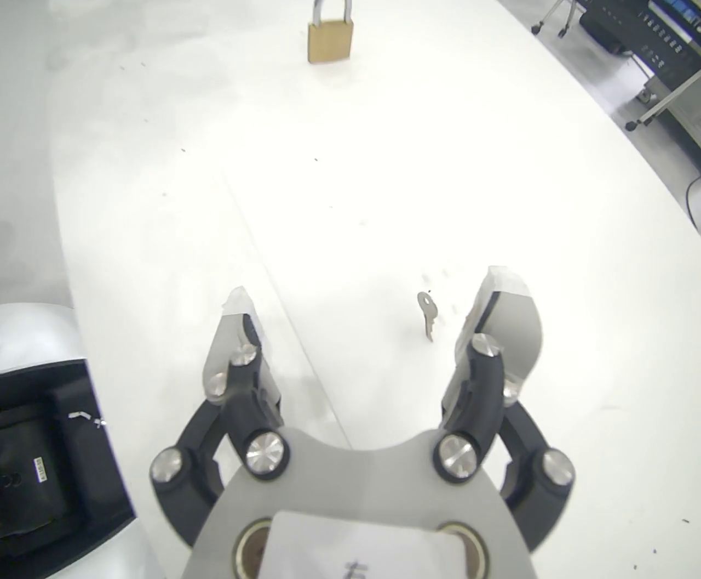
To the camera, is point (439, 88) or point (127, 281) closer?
point (127, 281)

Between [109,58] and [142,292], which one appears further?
[109,58]

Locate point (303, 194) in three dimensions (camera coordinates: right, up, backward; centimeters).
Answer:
(-4.1, 6.2, -20.0)

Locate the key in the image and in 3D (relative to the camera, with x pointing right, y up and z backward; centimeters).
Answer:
(427, 314), at (5.0, -2.8, -18.3)

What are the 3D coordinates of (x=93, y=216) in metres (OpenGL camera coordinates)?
(-0.188, 0.041, -0.173)

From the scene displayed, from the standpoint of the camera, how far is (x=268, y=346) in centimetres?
16.3

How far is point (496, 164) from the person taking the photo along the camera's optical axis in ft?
0.82

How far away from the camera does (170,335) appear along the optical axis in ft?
0.52

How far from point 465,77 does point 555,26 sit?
2.96m

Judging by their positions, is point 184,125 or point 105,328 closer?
point 105,328

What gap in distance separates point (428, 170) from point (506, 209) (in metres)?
0.08

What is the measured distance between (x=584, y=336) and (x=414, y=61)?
0.32 m

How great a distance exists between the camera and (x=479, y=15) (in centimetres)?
36.0

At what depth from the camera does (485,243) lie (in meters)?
0.21

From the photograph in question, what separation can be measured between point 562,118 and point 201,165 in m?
0.39

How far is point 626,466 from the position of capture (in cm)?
17.3

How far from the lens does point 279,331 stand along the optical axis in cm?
16.7

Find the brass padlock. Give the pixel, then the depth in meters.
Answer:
[329,42], 0.245 meters

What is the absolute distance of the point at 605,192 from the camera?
268 millimetres
